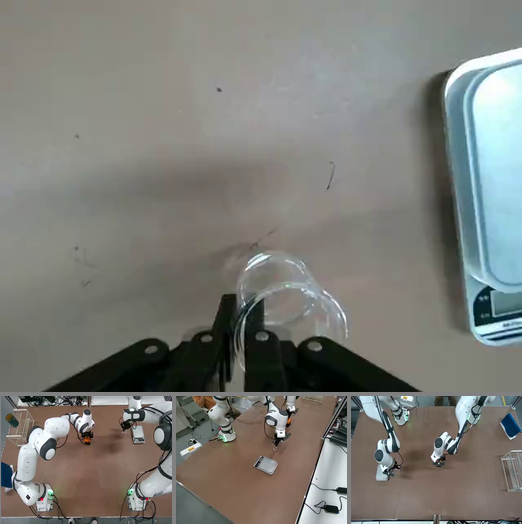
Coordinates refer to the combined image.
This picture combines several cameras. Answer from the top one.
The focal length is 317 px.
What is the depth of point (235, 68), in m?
0.210
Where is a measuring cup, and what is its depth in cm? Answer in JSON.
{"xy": [282, 305], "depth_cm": 22.4}
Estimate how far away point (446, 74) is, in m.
0.213
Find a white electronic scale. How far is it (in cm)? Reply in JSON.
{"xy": [486, 197], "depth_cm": 19.5}
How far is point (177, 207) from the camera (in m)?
0.226
